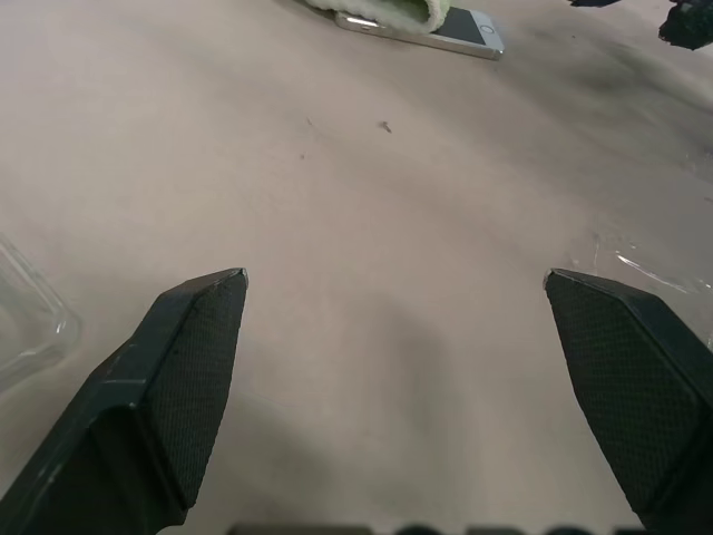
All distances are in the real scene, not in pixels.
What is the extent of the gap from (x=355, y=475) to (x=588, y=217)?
17.2 centimetres

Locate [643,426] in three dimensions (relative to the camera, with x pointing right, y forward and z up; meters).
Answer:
(0.044, 0.067, -0.024)

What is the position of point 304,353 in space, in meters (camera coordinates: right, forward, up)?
(-0.016, 0.134, -0.026)

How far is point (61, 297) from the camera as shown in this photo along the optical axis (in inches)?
4.96

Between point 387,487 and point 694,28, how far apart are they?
326 mm

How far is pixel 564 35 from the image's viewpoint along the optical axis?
1.165 ft

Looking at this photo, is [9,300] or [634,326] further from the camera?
[9,300]

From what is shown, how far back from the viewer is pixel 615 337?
0.243 feet

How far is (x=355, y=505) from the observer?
0.11 metres

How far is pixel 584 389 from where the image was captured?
0.282 feet

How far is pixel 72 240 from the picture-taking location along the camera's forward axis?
0.453 feet

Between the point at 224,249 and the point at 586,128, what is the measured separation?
0.24 metres

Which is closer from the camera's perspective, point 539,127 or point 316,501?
point 316,501

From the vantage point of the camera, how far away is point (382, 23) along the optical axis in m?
0.27

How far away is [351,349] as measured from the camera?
0.14 metres

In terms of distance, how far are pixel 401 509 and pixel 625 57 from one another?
39.9cm

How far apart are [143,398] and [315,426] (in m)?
0.07

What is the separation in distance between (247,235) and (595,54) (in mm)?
338

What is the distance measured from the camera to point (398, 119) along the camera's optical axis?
0.745ft

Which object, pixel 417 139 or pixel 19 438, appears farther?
pixel 417 139

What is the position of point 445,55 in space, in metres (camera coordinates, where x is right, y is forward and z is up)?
(0.058, 0.286, 0.140)

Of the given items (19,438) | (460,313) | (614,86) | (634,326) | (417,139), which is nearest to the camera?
(634,326)

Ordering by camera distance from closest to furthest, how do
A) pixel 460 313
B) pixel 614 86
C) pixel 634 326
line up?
1. pixel 634 326
2. pixel 460 313
3. pixel 614 86
